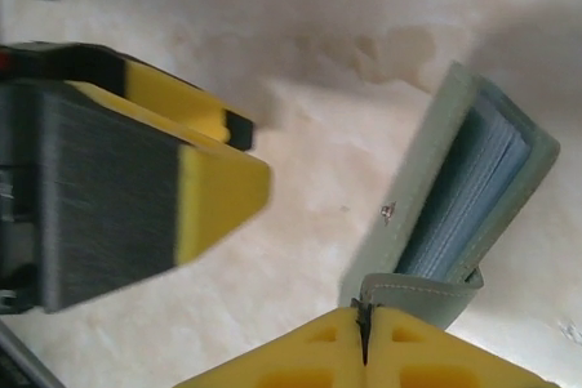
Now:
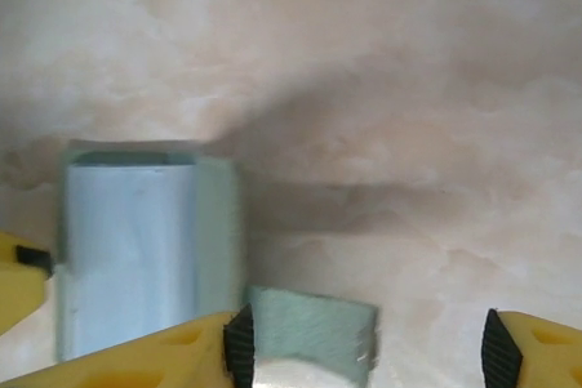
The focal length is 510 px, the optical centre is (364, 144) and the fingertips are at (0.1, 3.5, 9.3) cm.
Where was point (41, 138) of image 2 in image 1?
[409, 28]
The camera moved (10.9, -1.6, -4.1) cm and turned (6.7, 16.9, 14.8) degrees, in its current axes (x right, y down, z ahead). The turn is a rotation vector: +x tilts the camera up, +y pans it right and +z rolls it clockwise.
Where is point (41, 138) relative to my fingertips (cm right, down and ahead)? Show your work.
Same point in image 1: (409, 28)
Lens distortion: small
Without the rotation = (409, 28) rotated by (-6.7, -16.9, -14.8) degrees = (235, 99)
Shift in x = 235 − 41 = 194 px
Pixels from centre = 235 − 364 = -129 px
Depth = (focal length × move right − pixels from centre × move ahead) / shift = (510 × 10.9 − (-129) × (-4.1)) / 194 = (5559 − 528.9) / 194 = 5030.1 / 194 = 25.9 cm
Right of the camera ≈ -16.6 cm
Down from the camera ≈ -0.3 cm
Offset = (right, down, depth) − fingertips = (-16.6, -0.3, 25.9) − (0.1, 3.5, 9.3) = (-16.7, -3.8, 16.6) cm
Between the fingers? no
